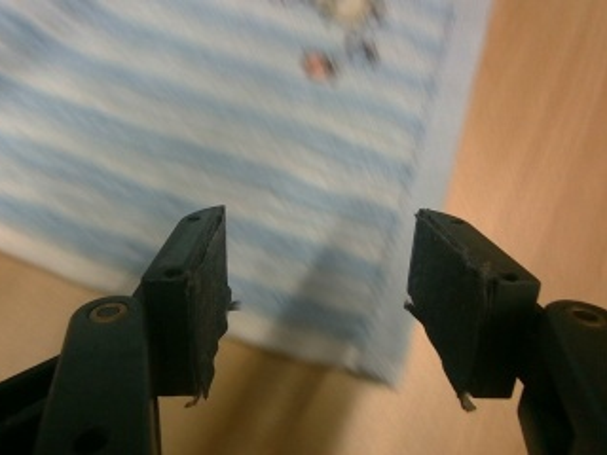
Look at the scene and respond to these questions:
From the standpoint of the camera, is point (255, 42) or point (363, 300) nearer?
point (363, 300)

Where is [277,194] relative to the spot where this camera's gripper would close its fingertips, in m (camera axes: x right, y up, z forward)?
(-0.012, 0.019, 0.023)

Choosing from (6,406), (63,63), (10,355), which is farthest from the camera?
(63,63)

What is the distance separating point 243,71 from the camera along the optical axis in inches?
5.86

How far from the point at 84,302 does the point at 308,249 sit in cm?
7.1

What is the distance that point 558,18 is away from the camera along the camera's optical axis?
0.174 meters

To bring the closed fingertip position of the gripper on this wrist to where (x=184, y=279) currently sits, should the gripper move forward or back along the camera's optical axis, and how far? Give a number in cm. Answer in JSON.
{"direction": "back", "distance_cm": 4.4}

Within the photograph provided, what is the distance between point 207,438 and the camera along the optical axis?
0.378ft

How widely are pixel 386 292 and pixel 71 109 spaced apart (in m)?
0.122

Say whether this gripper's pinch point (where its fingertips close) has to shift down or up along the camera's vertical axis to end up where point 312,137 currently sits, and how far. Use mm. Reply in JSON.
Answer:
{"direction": "up", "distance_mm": 39}

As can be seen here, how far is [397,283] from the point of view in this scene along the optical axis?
134 millimetres

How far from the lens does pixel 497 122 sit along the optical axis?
15.6 cm

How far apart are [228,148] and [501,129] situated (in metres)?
0.101

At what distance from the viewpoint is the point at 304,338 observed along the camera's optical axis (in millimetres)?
126

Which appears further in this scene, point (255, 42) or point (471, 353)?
point (255, 42)

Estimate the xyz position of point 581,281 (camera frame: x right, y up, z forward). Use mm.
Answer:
(94, -18, 143)

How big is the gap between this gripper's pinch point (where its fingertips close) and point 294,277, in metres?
0.020

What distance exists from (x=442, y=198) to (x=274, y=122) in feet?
0.211

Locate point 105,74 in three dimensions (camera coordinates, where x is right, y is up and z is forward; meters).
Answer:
(-0.070, 0.054, 0.141)

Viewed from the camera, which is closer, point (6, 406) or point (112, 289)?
point (6, 406)

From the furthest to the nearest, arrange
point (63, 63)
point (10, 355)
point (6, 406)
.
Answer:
1. point (63, 63)
2. point (10, 355)
3. point (6, 406)

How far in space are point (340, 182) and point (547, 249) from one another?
0.075 meters

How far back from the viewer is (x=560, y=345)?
0.209 ft

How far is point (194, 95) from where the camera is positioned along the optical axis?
0.144 metres

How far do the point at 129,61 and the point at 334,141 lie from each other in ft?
0.258

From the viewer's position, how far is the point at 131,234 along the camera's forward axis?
0.128 meters

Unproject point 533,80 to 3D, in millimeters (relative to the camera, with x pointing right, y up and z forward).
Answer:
(89, 57, 164)
